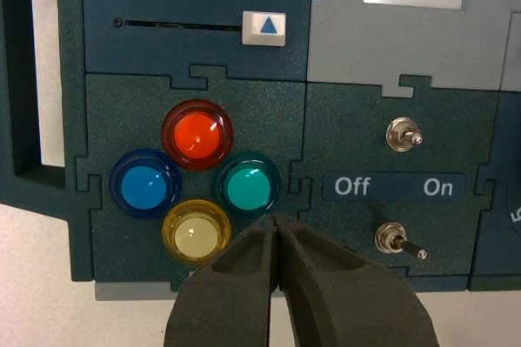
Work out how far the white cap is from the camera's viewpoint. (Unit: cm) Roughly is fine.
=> 15
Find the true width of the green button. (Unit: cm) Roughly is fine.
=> 3
